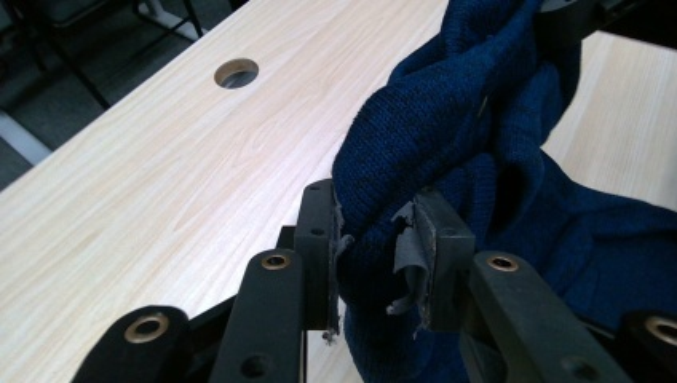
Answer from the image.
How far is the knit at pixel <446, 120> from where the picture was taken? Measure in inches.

Estimated at 3.5 in.

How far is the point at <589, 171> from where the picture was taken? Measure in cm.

Roughly 28.4 cm from the viewpoint.

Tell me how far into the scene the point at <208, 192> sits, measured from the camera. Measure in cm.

29.8 cm.

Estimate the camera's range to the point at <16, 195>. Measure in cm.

Its depth is about 31.0 cm.

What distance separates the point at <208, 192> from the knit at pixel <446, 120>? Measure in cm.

The distance is about 25.1 cm.

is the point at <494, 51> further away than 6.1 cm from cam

Yes

